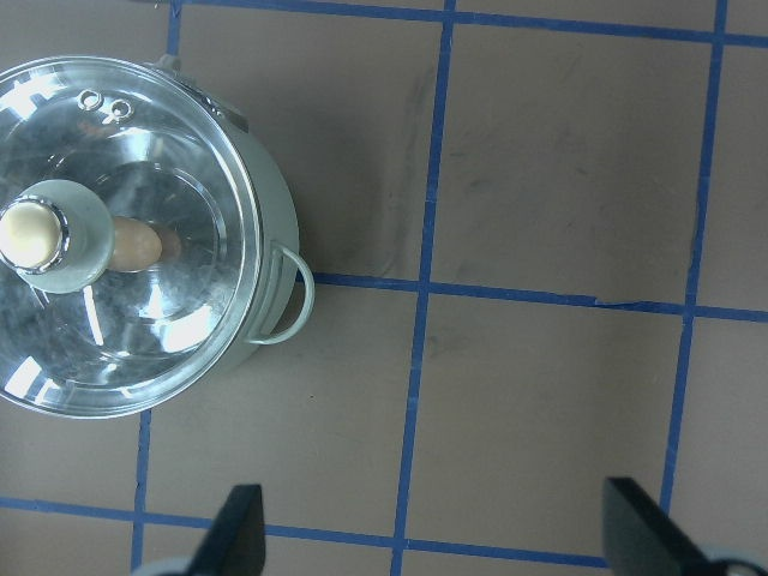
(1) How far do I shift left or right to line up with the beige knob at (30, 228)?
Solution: Left by 8.2 in
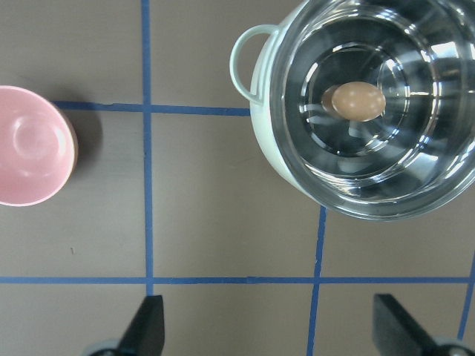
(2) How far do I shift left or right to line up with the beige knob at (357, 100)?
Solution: Right by 4.3 in
